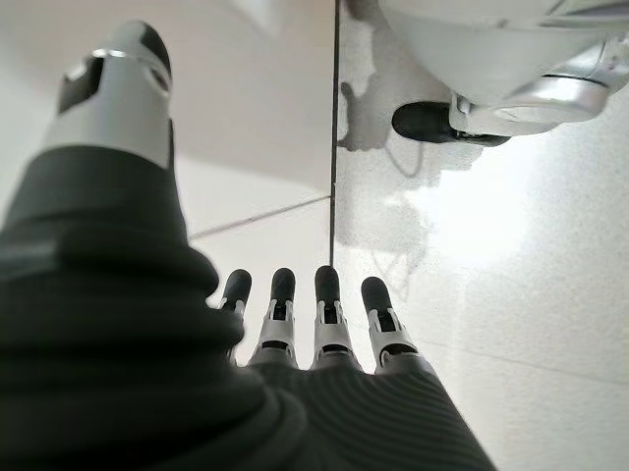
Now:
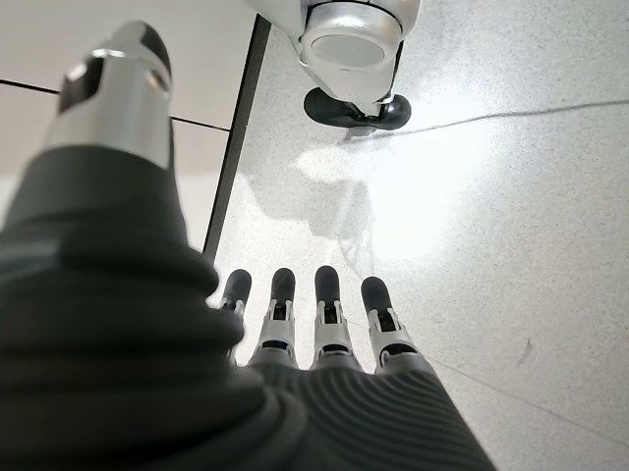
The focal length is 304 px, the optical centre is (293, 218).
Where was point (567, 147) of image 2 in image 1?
out of view
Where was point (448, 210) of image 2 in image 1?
[596, 213]
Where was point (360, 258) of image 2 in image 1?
[501, 288]
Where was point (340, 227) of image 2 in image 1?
[466, 258]
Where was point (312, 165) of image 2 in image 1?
[414, 202]
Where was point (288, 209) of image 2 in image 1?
[399, 252]
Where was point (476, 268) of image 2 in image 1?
out of view
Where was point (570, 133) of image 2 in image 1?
out of view
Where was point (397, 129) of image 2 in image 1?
[505, 142]
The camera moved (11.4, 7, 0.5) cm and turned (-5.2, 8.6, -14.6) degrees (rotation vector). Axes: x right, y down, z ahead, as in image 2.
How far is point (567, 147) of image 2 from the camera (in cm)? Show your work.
Same point in image 1: out of view, so can't triangulate
Depth by eye ≈ 50.9 cm
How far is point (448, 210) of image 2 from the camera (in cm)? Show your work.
Same point in image 1: (596, 213)
Lens distortion: too large to triangulate
Depth by eye ≈ 56.5 cm
